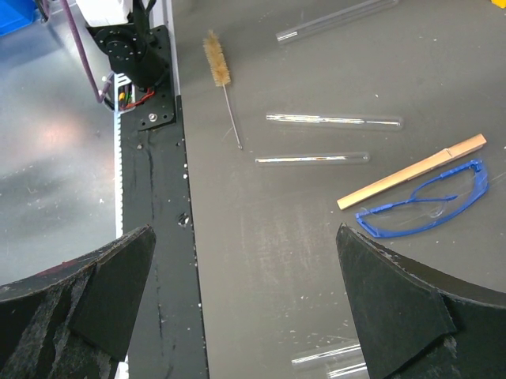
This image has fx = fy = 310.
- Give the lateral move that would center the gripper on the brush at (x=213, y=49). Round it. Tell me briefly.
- From here, 6cm to the left.
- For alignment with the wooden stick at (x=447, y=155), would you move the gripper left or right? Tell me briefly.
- Easy: right.
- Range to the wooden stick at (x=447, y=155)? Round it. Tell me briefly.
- Somewhere near 35cm.
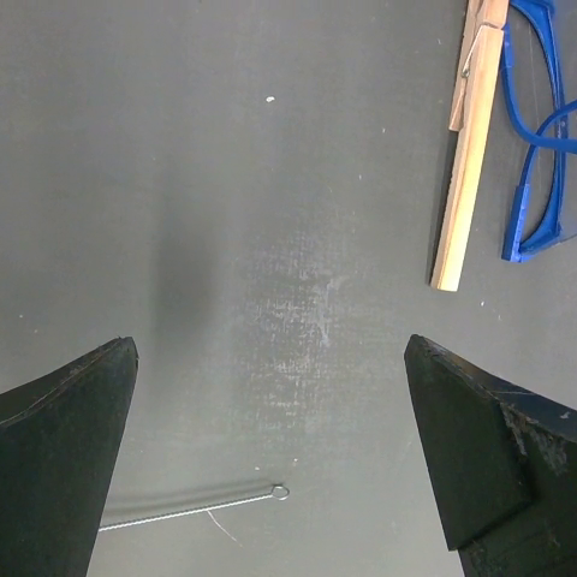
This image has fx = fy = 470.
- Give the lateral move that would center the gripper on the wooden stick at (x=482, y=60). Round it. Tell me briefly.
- From here, 11cm to the right.
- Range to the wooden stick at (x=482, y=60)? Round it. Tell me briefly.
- Somewhere near 24cm.
